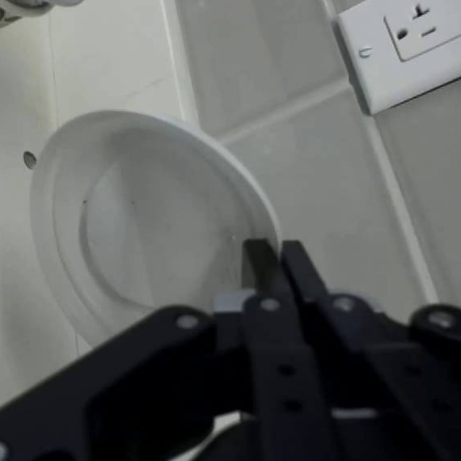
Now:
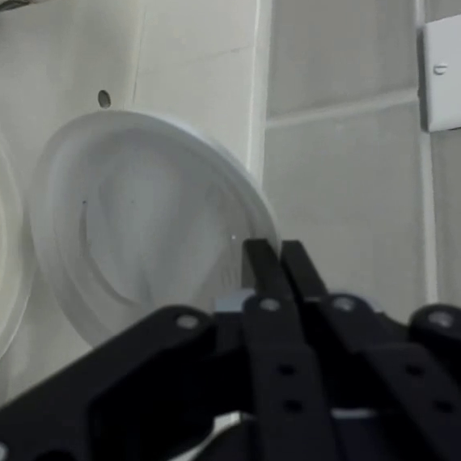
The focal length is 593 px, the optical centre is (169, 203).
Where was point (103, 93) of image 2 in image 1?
[27, 154]
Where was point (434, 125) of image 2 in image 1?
[375, 107]
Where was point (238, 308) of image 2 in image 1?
on the gripper
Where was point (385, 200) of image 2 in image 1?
[348, 192]
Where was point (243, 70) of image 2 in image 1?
[168, 100]
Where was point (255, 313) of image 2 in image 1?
on the gripper
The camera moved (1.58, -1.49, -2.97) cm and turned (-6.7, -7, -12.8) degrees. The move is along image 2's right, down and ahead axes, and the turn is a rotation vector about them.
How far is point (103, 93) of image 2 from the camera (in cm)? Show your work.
In image 1: (27, 154)
Lens distortion: small
With the camera's turn undone = (27, 154) rotated by (6.7, 7, 12.8) degrees = (121, 63)
Parallax in y = 63 - 93 = -30 px
Pixels from centre = 63 - 203 = -140 px
Depth = (focal length × move down - pixels from centre × move ahead) / parallax = (593 × (-1.49) - (-140) × (-2.97)) / (-30) = (-883.57 - 415.8) / (-30) = -1299.37 / (-30) = 43.3 cm
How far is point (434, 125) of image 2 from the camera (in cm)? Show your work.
In image 1: (375, 107)
Lens distortion: small
With the camera's turn undone = (375, 107) rotated by (6.7, 7, 12.8) degrees = (491, 88)
Parallax in x = 491 - 434 = 57 px
Pixels from centre = 491 - 169 = 322 px
Depth = (focal length × move right - pixels from centre × move ahead) / parallax = (593 × 1.58 - 322 × (-2.97)) / 57 = (936.94 - (-956.34)) / 57 = 1893.28 / 57 = 33.2 cm
